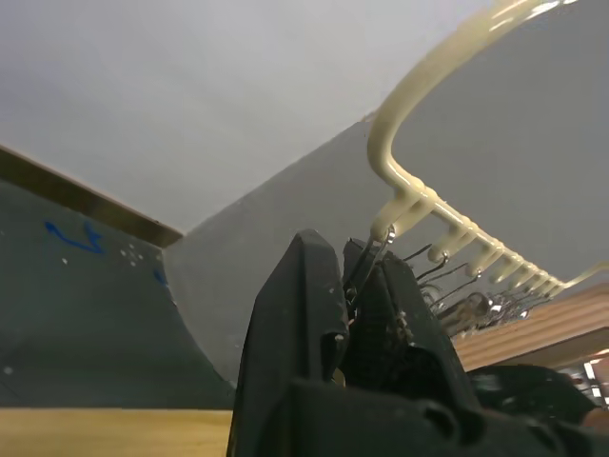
Looking at the surface at (546,293) and the surface at (388,213), what sits nearer the lens is the surface at (388,213).
The surface at (516,23) lies at roughly seven centimetres from the camera.
Along the camera's viewing axis, the surface at (389,208) is eight centimetres out.
The distance from the camera to the surface at (372,326) comes out to seven centimetres.
